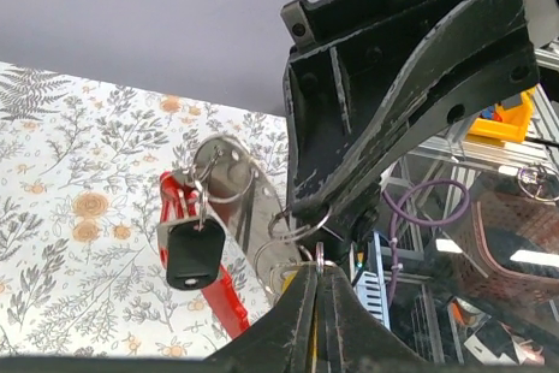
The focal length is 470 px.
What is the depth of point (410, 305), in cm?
60.5
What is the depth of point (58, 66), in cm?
74.9
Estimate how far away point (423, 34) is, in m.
0.193
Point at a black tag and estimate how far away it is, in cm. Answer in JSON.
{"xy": [194, 248], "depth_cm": 17.5}
